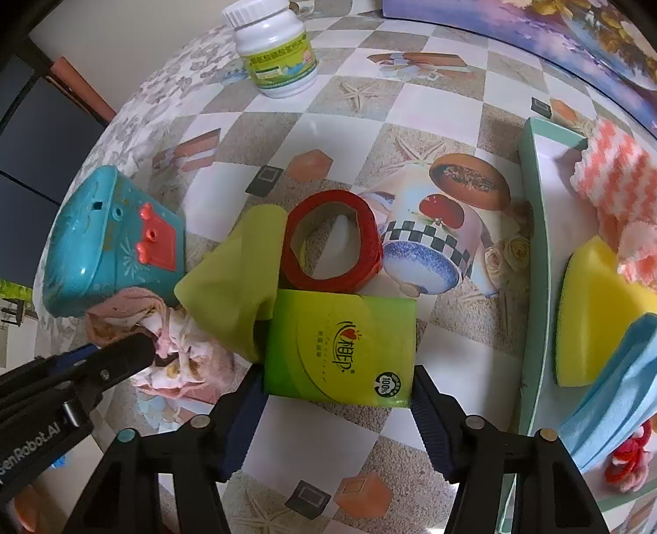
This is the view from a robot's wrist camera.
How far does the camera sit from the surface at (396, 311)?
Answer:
10.9 cm
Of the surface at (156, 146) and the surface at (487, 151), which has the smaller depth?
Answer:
the surface at (487, 151)
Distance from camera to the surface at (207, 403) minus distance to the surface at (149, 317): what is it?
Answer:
2.2 cm
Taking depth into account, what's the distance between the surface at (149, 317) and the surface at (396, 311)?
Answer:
12.3 cm
